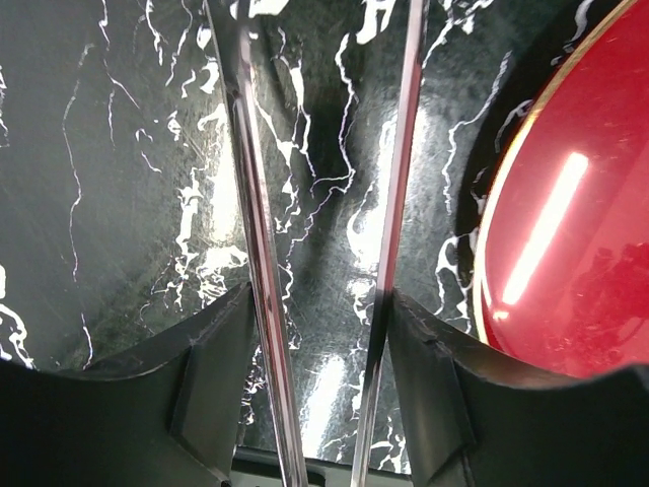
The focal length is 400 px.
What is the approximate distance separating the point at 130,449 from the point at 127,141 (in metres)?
0.178

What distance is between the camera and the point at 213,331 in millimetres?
98

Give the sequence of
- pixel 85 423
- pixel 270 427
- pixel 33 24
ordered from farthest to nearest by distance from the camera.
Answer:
1. pixel 270 427
2. pixel 33 24
3. pixel 85 423

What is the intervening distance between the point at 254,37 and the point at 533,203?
163 millimetres

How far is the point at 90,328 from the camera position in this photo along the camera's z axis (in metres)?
0.246

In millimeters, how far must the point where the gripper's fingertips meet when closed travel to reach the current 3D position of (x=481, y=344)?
68

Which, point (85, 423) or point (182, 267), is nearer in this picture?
point (85, 423)

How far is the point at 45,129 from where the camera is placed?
0.647 feet

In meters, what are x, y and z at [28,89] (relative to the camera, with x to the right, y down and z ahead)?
(-0.144, -0.076, 0.190)

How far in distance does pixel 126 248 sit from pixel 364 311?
14.3 cm

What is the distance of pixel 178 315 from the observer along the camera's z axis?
24.2cm

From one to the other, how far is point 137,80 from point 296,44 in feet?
0.257

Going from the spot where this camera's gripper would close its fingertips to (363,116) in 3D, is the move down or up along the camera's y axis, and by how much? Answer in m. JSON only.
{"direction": "up", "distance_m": 0.084}

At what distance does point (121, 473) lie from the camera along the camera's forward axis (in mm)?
60

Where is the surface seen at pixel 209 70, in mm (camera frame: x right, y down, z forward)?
(-55, -84, 186)

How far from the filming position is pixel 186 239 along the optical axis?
0.726 feet

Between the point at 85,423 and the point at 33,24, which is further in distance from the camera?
the point at 33,24

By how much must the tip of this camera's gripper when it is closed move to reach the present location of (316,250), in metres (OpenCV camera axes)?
(-0.003, -0.018, 0.074)

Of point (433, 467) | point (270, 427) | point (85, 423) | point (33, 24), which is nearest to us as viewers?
point (85, 423)

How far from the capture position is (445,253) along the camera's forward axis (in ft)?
0.734

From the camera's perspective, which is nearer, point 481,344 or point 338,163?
point 481,344

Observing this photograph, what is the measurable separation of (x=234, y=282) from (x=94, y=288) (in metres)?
0.085

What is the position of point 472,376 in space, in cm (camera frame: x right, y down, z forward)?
(2.6, 2.3, 7.0)

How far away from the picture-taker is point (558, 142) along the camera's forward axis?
7.68 inches

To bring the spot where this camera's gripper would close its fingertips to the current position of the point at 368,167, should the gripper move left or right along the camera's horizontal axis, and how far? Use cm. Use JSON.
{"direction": "right", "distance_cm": 2.4}

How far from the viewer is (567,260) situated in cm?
22.1
